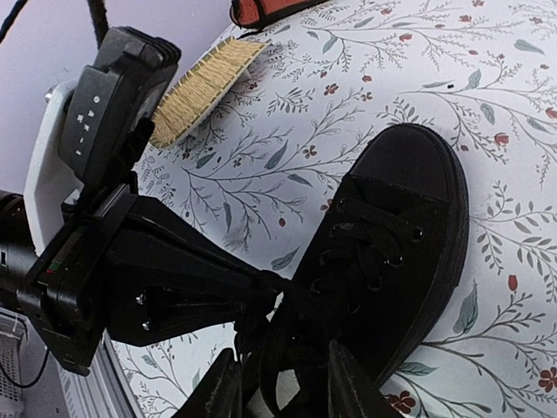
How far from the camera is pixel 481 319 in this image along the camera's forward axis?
0.436 feet

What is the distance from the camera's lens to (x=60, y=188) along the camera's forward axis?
96mm

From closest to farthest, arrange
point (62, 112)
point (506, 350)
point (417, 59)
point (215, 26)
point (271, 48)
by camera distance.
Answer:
1. point (62, 112)
2. point (506, 350)
3. point (417, 59)
4. point (271, 48)
5. point (215, 26)

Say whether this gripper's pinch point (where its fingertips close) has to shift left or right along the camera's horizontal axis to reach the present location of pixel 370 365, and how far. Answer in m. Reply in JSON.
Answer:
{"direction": "right", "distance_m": 0.044}

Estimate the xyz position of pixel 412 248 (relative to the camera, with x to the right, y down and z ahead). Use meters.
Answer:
(0.068, 0.021, 0.140)

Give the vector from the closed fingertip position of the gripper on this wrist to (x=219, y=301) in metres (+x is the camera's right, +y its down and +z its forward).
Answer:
(-0.031, -0.005, 0.048)

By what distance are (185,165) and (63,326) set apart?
0.300 metres

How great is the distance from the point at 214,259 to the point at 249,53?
0.333 metres

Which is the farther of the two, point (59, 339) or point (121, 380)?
point (121, 380)

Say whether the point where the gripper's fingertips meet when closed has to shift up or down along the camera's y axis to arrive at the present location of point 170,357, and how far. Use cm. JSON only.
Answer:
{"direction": "down", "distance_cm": 8.7}

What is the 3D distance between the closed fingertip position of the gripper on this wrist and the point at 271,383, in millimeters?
35

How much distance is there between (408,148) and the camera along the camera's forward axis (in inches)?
6.15

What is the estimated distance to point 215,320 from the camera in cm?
13.9

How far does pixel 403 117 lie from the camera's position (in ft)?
0.729

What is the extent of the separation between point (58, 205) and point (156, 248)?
4.6 centimetres

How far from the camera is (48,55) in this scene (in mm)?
404

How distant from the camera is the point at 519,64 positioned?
0.580 feet

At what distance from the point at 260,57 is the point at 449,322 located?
1.339 feet

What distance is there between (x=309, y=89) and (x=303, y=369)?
274 mm

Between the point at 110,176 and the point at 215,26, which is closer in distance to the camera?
the point at 110,176

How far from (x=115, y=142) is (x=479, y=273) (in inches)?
7.48

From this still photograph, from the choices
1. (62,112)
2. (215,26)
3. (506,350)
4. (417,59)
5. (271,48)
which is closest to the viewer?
(62,112)

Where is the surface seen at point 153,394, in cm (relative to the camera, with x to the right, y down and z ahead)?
(-12.2, 18.1, 23.0)

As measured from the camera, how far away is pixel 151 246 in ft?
0.379

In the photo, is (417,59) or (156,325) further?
(417,59)

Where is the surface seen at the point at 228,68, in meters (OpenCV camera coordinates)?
(-0.076, -0.207, 0.404)

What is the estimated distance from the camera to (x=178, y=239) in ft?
0.419
